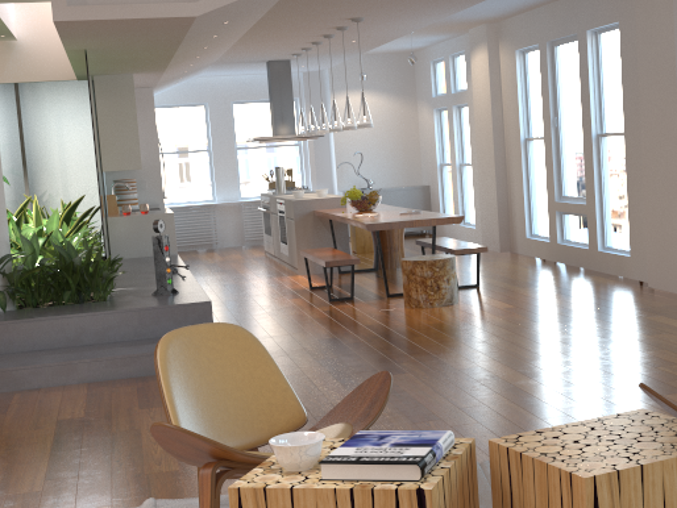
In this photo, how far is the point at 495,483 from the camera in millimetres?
3291

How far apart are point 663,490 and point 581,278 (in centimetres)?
803

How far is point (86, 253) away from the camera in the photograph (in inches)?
356

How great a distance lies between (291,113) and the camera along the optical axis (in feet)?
49.4

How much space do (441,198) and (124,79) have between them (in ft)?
19.3

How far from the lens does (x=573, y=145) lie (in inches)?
465

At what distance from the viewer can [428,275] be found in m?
9.65

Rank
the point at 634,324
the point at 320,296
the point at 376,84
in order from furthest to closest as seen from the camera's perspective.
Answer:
the point at 376,84, the point at 320,296, the point at 634,324

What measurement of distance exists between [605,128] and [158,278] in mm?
4704

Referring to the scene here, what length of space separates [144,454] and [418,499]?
2.93m

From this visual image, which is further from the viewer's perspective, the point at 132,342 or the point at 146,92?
the point at 146,92

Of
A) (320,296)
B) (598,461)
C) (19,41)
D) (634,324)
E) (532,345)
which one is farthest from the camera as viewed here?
(19,41)

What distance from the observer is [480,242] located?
49.3ft

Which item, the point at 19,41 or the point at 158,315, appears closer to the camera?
the point at 158,315

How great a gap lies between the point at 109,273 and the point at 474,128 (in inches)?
274

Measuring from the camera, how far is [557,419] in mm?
5571

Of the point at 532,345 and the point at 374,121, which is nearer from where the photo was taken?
the point at 532,345

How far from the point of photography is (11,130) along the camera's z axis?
12.8 m

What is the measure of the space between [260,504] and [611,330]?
5.26 m

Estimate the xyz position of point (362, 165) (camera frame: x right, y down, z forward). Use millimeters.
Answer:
(371, -1323, 17446)

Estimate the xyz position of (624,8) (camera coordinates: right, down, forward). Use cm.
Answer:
(253, -217, 1016)

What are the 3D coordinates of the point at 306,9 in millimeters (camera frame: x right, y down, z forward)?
(-260, -2024, 9773)

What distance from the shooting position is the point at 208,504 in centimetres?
386
